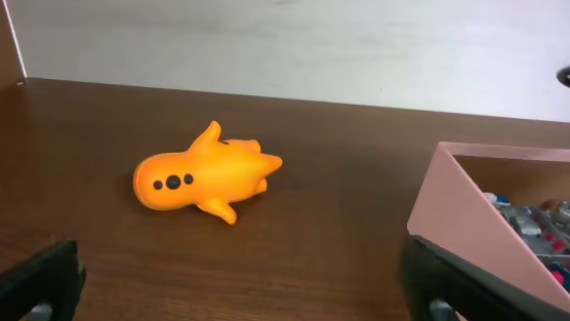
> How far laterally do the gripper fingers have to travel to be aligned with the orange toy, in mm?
Around 33 mm left.
